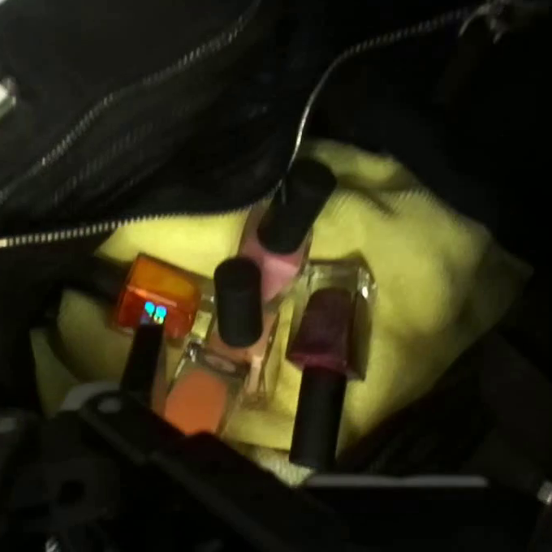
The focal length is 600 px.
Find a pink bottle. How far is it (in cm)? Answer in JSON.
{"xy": [273, 244], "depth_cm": 22.3}
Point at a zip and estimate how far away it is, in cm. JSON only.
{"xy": [458, 17], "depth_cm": 17.5}
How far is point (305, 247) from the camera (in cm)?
23.1
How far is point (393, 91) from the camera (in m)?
0.212
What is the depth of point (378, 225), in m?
0.232
